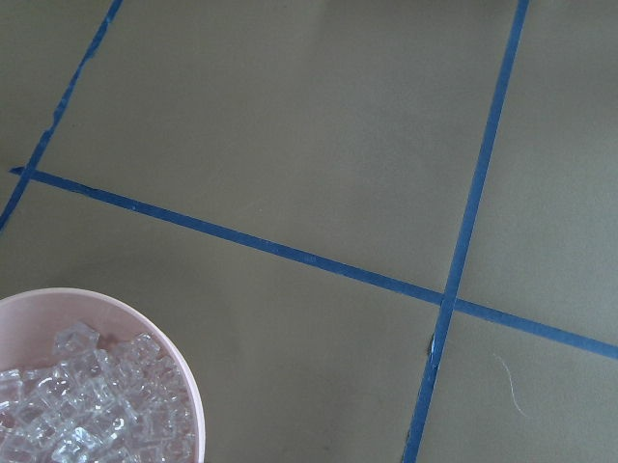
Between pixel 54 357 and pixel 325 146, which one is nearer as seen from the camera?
pixel 54 357

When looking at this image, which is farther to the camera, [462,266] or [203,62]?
[203,62]

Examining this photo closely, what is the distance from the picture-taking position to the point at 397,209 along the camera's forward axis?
0.394 m

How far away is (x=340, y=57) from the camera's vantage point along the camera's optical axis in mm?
438

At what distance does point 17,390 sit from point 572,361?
16.67 inches

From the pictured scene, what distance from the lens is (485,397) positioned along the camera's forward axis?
35.0 centimetres

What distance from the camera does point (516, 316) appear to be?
365 millimetres

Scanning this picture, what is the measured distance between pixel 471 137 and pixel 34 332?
395 millimetres

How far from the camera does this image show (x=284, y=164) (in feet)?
1.349

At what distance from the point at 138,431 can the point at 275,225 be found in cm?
19.1

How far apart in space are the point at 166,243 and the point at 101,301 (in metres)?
0.113

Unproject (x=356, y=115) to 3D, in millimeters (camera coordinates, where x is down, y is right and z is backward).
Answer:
(-108, 44, -421)

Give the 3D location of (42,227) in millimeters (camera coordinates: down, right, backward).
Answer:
(-3, -245, -407)

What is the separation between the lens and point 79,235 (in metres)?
0.403

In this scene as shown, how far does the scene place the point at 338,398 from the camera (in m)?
0.356

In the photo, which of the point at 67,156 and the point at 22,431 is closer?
the point at 22,431

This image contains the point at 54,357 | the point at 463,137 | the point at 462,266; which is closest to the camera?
the point at 54,357

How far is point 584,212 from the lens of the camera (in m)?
0.385

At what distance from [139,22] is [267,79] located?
6.06 inches

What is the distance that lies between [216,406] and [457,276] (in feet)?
0.737

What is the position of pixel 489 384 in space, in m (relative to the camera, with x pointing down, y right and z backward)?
(0.122, 0.141, -0.353)

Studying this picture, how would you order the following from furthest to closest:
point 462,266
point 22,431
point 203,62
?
point 203,62 > point 462,266 > point 22,431

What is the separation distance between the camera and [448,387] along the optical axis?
0.354m
